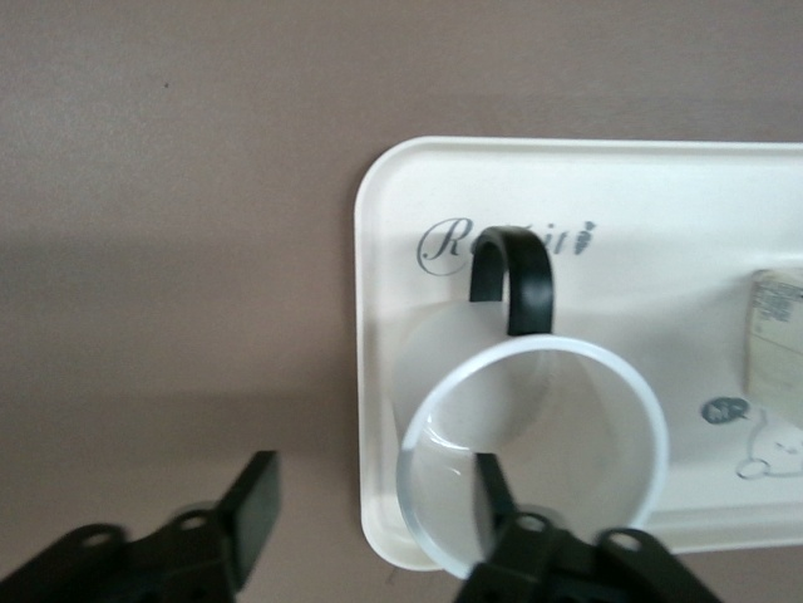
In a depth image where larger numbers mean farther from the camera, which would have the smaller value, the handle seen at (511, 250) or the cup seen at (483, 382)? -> The handle.
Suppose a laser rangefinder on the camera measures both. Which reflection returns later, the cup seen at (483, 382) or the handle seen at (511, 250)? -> The cup.
